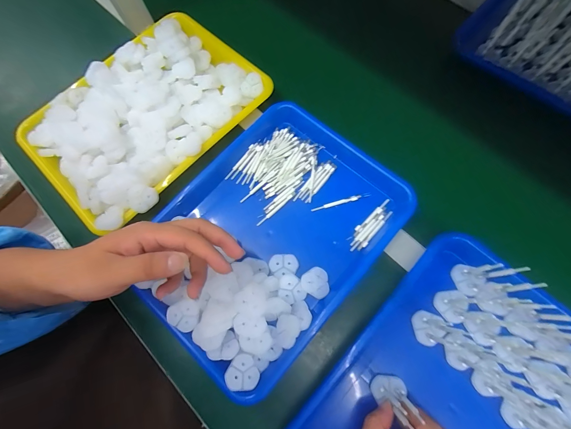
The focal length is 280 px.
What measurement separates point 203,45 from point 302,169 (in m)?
0.28

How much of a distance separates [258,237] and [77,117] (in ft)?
1.08

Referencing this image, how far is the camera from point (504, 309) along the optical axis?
0.32 m

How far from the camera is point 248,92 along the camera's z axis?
1.380 feet

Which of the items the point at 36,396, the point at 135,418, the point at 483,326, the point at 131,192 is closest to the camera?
the point at 36,396

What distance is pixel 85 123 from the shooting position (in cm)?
40.2

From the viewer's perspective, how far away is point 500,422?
11.84 inches

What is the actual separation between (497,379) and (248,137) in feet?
1.38

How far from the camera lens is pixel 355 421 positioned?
314mm

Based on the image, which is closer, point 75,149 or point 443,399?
point 443,399

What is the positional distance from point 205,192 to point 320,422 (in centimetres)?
31.5

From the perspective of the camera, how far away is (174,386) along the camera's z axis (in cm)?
33.5

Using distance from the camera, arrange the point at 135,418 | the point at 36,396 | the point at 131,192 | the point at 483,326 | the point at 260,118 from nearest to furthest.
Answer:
1. the point at 36,396
2. the point at 135,418
3. the point at 483,326
4. the point at 131,192
5. the point at 260,118

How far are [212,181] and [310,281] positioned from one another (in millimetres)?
194

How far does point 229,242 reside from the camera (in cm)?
28.7

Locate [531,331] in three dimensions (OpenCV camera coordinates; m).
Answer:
(0.283, 0.134, 0.318)

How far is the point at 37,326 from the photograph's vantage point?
25.8cm

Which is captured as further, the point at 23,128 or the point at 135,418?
the point at 23,128

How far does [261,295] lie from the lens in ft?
1.05

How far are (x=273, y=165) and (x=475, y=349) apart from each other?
32.8cm

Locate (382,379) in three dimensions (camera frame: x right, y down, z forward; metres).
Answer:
(0.110, 0.186, 0.313)

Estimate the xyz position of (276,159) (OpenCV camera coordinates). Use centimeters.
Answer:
(-1.3, -7.9, 39.8)

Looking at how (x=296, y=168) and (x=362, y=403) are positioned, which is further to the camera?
(x=296, y=168)
